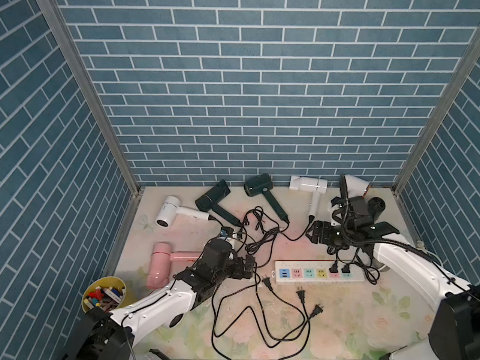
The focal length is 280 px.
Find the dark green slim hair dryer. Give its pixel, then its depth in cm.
(208, 202), 111.8 cm
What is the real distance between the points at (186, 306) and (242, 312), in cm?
33.5
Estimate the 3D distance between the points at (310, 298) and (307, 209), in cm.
37.8
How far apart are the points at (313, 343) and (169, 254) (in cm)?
55.1
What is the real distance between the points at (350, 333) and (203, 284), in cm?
50.8
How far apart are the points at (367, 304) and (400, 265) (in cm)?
41.4
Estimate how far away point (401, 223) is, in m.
1.12
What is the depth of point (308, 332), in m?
0.84
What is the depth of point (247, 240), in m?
1.06
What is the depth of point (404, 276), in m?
0.55
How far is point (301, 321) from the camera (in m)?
0.86
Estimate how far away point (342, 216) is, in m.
0.70
